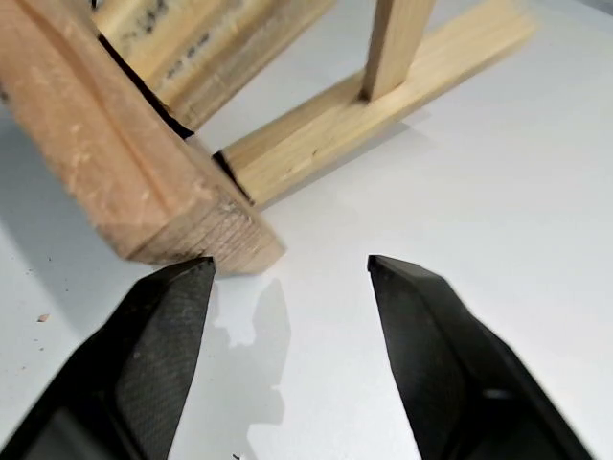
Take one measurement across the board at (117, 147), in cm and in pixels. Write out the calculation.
True size ≈ 3.3 cm
Endpoints: (67, 189), (158, 114)
Size in pixels = √((158 - 67)² + (189 - 114)²) = 118 px
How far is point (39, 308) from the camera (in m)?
0.163
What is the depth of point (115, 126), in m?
0.083
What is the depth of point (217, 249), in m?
0.113
